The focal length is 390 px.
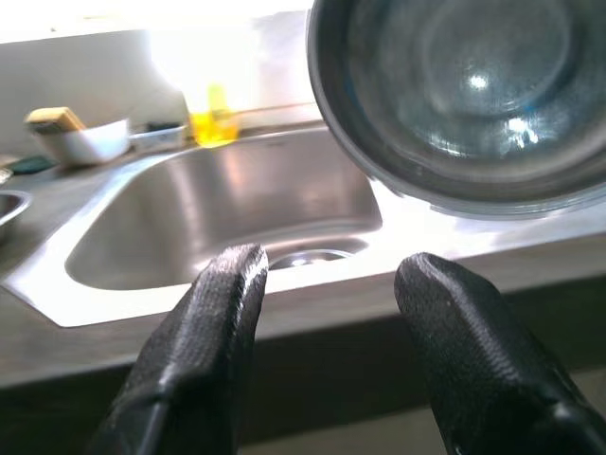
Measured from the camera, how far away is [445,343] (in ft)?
0.24

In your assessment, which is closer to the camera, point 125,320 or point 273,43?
point 125,320

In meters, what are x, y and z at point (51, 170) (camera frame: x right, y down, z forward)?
(-0.392, -0.090, 0.592)

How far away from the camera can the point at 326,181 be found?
2.234 feet

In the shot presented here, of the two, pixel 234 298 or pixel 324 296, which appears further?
pixel 324 296

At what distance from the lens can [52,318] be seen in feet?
0.74

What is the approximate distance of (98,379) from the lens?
188mm

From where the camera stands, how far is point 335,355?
0.651ft

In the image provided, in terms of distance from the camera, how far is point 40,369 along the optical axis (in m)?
0.19

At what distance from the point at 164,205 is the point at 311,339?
0.43m

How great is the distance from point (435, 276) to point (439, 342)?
14 millimetres

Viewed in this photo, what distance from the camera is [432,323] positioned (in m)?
0.08

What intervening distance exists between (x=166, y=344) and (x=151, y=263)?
0.47m

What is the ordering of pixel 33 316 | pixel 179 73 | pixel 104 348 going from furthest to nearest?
pixel 179 73 → pixel 33 316 → pixel 104 348

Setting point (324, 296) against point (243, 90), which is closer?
point (324, 296)

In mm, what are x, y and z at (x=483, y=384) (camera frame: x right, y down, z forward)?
(28, 24, 61)

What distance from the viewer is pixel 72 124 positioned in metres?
0.54

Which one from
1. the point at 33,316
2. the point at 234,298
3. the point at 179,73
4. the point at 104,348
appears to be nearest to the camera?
the point at 234,298

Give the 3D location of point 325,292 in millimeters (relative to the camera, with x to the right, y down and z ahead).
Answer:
(11, 36, 218)

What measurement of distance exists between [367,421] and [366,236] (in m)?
0.47

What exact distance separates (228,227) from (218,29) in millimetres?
322

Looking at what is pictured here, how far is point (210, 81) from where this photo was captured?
1.938 ft

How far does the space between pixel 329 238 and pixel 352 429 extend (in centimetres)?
47.9
